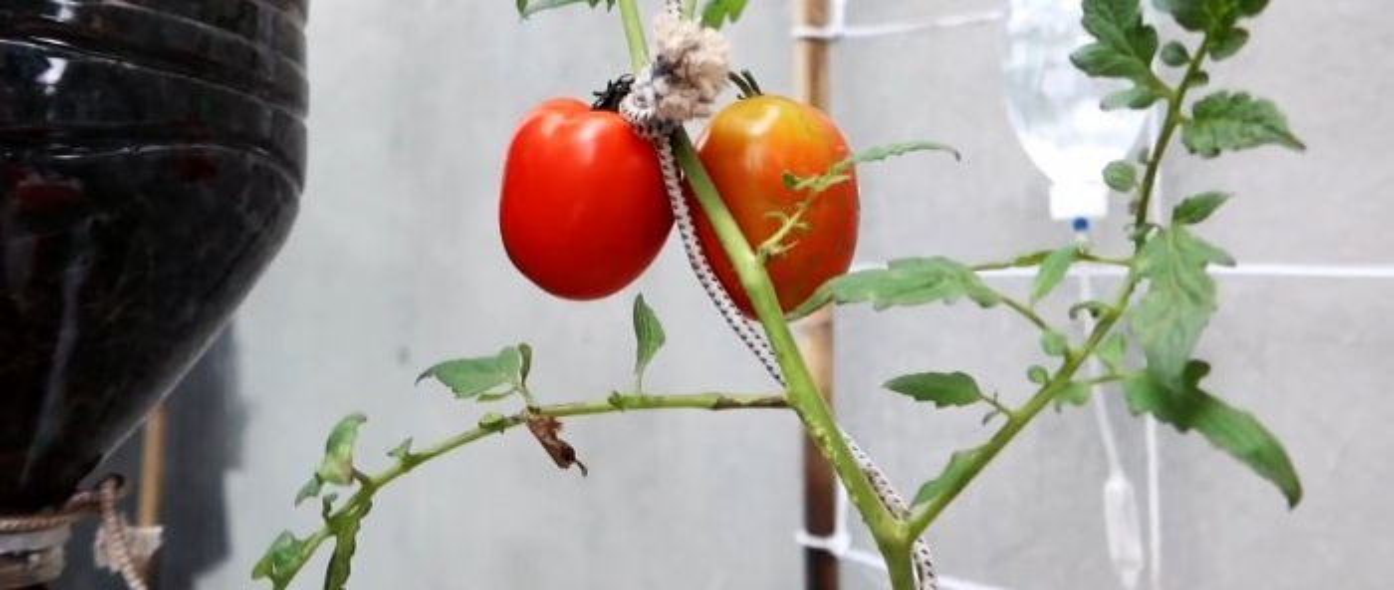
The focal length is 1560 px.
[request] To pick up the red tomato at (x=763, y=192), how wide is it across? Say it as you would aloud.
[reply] Five centimetres
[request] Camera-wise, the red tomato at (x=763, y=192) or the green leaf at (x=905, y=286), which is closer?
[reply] The green leaf
